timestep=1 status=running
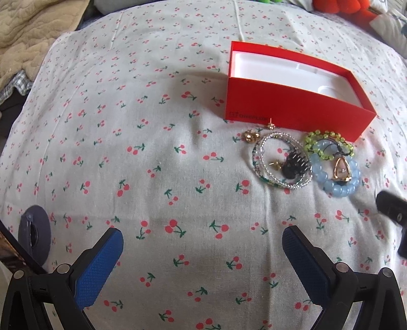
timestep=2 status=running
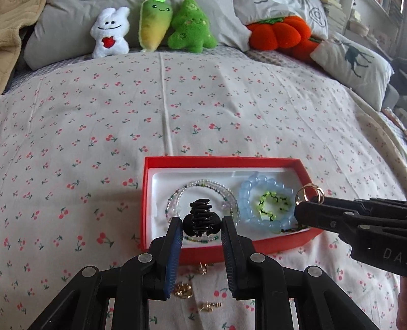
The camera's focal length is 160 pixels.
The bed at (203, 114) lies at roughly 309 mm from the camera.
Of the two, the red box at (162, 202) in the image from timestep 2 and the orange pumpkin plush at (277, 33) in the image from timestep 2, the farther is the orange pumpkin plush.
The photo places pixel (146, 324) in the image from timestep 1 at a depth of 107 mm.
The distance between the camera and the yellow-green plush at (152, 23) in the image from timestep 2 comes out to 416 mm.
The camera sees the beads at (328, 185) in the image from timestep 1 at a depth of 161 mm.
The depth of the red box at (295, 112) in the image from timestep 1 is 173 mm.
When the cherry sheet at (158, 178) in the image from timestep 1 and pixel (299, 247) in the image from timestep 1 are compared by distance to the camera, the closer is pixel (299, 247) in the image from timestep 1.
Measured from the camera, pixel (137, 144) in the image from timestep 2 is 251 mm away.
